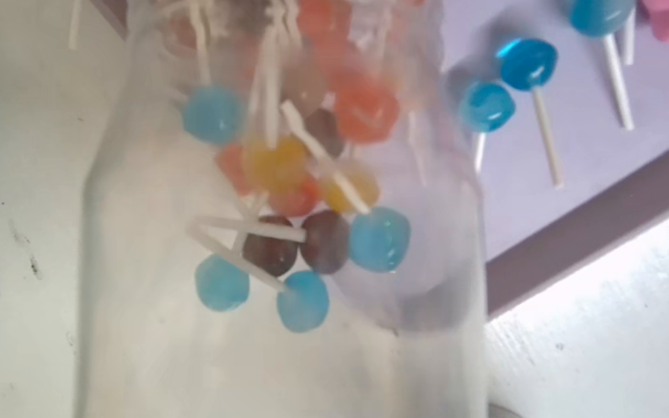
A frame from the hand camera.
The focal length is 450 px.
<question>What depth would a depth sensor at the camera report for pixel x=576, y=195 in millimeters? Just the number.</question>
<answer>163</answer>
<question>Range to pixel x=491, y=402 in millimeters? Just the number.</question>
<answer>197</answer>
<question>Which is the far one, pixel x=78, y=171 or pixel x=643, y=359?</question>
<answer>pixel x=643, y=359</answer>
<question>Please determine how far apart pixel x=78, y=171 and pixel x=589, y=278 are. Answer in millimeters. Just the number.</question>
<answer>194</answer>
